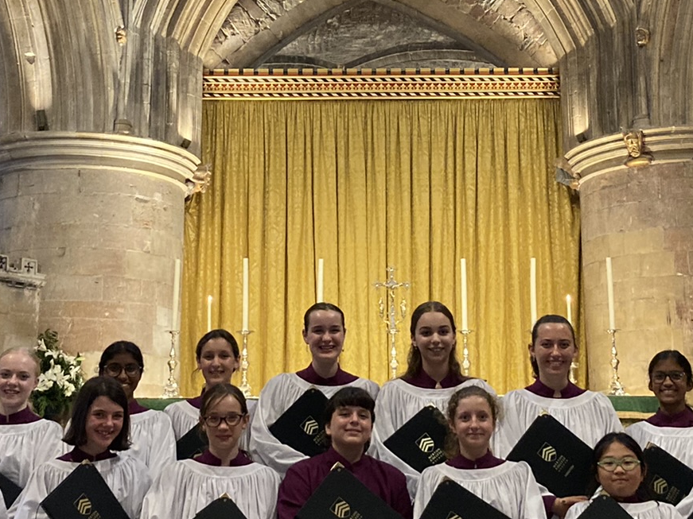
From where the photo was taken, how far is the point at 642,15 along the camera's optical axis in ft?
41.6

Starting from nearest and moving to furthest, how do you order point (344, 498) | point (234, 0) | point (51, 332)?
point (344, 498)
point (51, 332)
point (234, 0)

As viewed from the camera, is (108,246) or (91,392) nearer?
(91,392)

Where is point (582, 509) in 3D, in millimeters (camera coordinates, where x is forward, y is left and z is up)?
(4287, -728, -767)

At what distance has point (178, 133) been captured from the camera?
43.1 ft

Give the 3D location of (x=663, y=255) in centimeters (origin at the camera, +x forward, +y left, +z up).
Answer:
(1236, -284, 4)

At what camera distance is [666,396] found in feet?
16.6

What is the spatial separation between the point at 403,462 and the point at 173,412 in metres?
1.11

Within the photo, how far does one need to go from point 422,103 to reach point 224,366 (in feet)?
31.9

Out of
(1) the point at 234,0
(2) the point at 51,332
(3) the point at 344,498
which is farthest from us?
(1) the point at 234,0

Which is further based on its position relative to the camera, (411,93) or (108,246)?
(411,93)

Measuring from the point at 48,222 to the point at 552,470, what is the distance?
8362mm

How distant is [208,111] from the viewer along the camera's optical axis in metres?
14.5

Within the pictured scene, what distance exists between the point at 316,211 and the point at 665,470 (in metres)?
10.1

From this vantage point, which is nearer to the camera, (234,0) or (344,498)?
(344,498)

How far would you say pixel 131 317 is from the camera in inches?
483

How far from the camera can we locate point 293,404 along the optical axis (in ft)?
16.7

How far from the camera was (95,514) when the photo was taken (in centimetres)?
433

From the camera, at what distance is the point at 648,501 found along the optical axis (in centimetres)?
438

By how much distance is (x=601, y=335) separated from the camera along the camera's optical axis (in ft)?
41.8

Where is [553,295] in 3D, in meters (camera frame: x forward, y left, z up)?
(13.97, -2.09, -0.36)

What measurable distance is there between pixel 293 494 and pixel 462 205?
10.3 metres

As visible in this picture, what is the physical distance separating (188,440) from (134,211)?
7.87 metres
